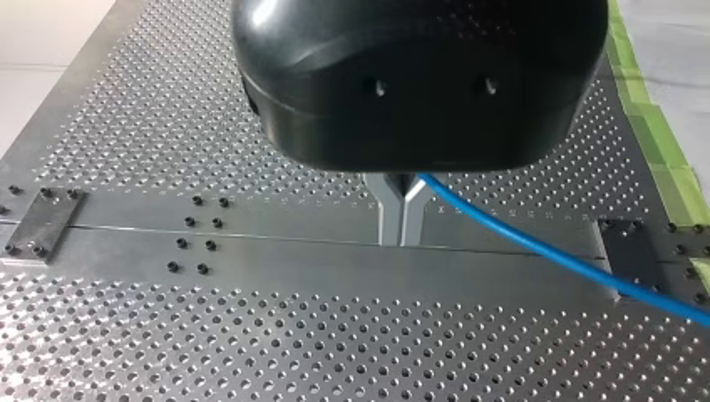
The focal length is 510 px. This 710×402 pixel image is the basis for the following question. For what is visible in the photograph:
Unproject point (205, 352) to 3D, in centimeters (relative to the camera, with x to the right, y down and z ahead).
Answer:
(-14.1, 12.3, 46.4)

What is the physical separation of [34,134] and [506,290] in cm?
60.1

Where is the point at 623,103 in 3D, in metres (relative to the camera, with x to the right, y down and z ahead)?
(0.361, -0.156, 0.701)

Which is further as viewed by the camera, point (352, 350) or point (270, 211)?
point (270, 211)

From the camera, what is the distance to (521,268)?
1.725ft

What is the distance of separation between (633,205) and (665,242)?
2.18 inches

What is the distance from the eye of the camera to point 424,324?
484 millimetres

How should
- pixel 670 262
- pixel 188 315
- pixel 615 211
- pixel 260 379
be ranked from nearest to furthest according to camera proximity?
pixel 260 379 < pixel 188 315 < pixel 670 262 < pixel 615 211

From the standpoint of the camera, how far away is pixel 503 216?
0.571 m

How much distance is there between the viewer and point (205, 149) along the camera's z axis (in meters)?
0.634

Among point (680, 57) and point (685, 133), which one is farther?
point (680, 57)

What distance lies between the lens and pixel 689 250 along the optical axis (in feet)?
1.783

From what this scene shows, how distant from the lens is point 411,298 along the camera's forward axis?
502mm

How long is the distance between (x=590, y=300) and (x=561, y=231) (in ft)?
0.280

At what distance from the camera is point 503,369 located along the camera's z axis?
45.7 centimetres

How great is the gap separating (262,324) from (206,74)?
41.4cm

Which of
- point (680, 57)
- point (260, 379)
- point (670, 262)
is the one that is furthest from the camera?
point (680, 57)

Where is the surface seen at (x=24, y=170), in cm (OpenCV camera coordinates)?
(-40.0, -5.6, 60.6)

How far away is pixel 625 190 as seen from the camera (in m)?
0.597

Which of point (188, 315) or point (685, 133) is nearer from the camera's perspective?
point (188, 315)

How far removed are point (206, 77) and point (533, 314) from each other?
0.536m

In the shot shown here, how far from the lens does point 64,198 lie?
0.572 metres

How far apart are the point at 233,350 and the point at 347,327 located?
0.106 meters
